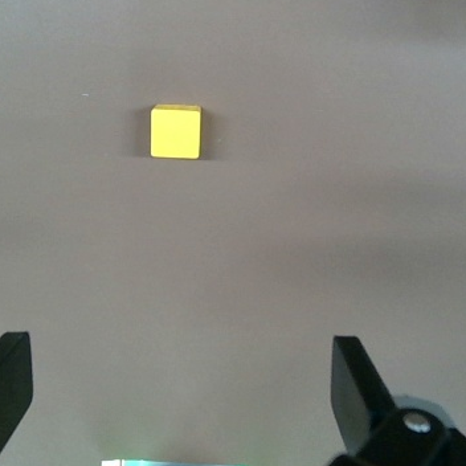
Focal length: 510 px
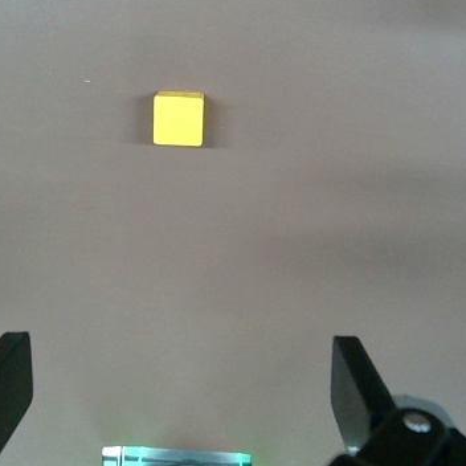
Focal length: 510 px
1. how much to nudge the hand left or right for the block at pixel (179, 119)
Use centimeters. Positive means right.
-2.7
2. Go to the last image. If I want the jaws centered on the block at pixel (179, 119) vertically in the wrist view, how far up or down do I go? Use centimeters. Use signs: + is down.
-6.1
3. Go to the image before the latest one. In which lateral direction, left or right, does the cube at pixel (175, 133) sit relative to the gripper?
left
